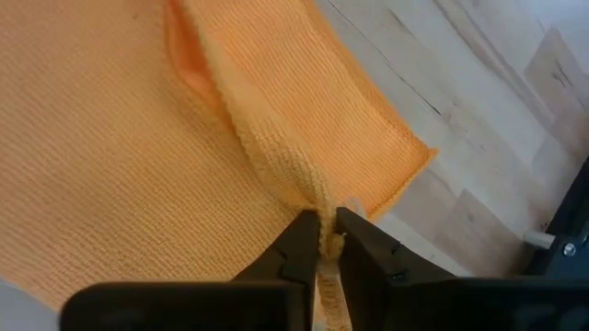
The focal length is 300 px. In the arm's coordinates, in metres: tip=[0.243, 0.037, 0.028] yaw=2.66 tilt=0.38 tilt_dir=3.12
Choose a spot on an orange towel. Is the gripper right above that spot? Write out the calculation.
Orange towel: at (199, 120)
Spot straight below the gripper: (299, 197)
Gap right in the image ~ -0.039 m
Gap up in the image ~ 0.034 m
Image right, in the arm's axes = (cos(yaw), sin(yaw)) = (cos(2.66), sin(2.66)) = (-0.886, 0.463)
Image up, in the arm's axes = (-sin(yaw), cos(yaw)) = (-0.463, -0.886)
Move = gap right * image right + gap up * image up = -0.039 * (-0.886, 0.463) + 0.034 * (-0.463, -0.886) = (0.019, -0.048) m
New position = tip + move = (0.243, 0.037) + (0.019, -0.048) = (0.262, -0.011) m
Length of the move = sqrt(0.019**2 + (-0.048)**2) = 0.052 m
Lined up (within 0.02 m)? 0.052 >= 0.02, so no
